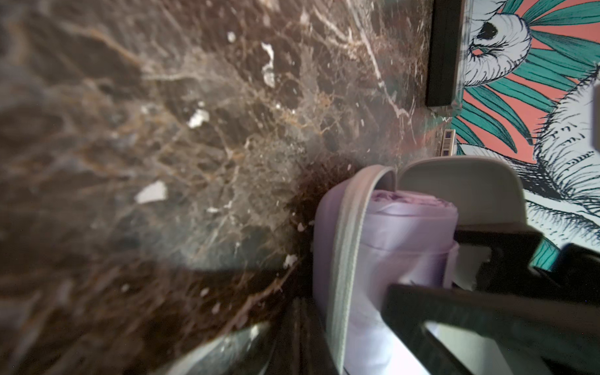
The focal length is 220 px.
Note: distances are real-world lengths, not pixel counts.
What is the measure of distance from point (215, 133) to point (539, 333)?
0.349 feet

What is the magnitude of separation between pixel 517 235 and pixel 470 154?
0.56m

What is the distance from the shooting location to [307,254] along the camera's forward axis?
0.10 metres

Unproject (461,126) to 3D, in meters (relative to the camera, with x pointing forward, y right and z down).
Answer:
(0.590, 0.429, -0.152)

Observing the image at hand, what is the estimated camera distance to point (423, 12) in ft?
0.75

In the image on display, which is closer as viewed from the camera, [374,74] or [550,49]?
[374,74]

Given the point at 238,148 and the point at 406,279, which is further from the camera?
the point at 406,279

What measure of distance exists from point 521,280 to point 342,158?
0.405 ft

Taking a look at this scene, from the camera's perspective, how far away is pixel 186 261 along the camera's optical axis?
0.06 metres

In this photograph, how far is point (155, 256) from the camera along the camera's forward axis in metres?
0.05

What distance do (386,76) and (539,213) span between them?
23.72 inches

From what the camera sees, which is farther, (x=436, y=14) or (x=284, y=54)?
(x=436, y=14)

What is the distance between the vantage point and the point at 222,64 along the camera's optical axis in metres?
0.06

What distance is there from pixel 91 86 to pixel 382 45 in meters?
0.16

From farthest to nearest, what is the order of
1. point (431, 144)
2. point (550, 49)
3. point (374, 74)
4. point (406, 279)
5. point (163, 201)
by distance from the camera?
point (550, 49)
point (431, 144)
point (374, 74)
point (406, 279)
point (163, 201)

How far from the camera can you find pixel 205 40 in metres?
0.06

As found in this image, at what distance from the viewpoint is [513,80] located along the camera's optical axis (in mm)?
527

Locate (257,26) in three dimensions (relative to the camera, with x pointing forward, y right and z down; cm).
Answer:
(6.8, -1.3, -4.7)

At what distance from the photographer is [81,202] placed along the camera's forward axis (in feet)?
0.14

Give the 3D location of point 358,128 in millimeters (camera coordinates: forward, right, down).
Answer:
(133, 35, -33)

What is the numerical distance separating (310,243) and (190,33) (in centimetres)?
8.4

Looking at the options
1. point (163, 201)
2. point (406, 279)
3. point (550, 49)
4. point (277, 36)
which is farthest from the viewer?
point (550, 49)

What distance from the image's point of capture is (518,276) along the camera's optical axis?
13.0 cm
